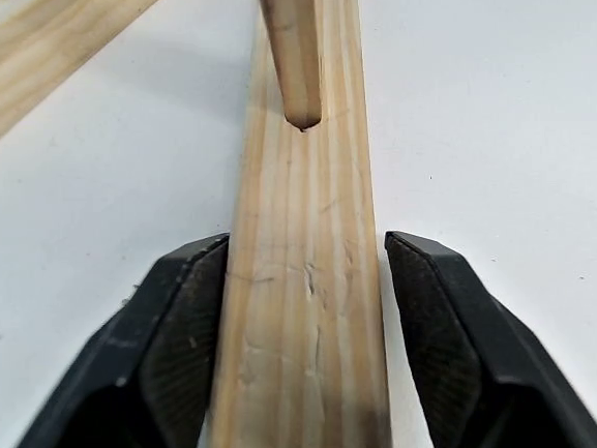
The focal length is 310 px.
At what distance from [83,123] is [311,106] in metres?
0.094

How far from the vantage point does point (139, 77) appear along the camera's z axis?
0.138 meters

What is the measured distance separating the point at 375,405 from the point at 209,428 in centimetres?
3.8

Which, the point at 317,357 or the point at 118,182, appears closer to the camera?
the point at 317,357

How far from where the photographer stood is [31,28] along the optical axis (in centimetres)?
12.3

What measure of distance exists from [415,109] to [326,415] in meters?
0.115

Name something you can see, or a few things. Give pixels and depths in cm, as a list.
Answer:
- leg [305, 284]: 8.2 cm

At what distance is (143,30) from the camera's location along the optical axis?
0.493 feet

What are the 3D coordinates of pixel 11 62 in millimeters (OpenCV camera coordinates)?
(-109, -61, 122)

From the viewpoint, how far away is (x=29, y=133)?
12.7cm

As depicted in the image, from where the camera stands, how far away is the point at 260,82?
0.113 m

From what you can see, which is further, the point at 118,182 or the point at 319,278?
the point at 118,182

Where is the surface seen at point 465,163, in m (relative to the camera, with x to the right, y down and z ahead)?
(0.063, -0.023, 0.118)

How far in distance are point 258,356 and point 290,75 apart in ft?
0.240

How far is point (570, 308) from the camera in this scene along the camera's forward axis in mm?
95

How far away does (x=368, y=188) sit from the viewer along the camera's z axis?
9.6 cm

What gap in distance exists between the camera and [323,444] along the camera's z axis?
6.6 centimetres

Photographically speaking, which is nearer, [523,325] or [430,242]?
[523,325]
